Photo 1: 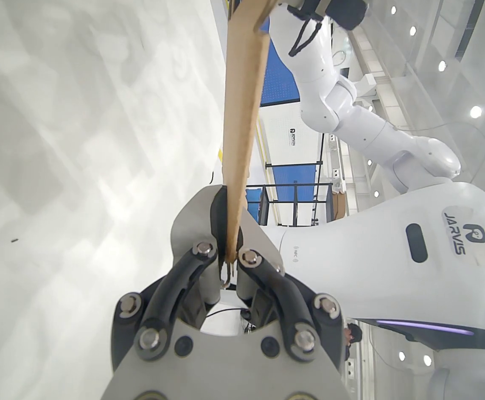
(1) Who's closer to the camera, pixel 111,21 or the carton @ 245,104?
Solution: The carton @ 245,104.
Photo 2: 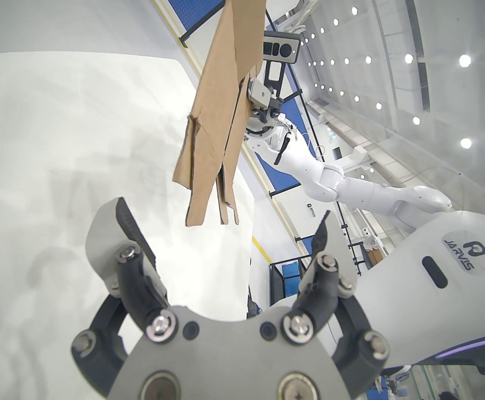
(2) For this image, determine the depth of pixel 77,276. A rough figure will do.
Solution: 0.17 m.
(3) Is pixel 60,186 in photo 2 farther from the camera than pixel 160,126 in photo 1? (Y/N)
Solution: N.
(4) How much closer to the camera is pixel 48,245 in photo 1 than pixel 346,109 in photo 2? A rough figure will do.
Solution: 5.27 m.
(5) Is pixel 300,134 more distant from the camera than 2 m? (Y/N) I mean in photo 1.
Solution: Y.
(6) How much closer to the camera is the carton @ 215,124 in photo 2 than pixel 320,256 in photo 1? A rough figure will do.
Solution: 0.32 m.
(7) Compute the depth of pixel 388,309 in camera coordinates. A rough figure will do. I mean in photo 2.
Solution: 0.37 m.
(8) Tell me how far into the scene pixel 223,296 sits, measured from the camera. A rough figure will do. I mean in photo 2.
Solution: 0.38 m.
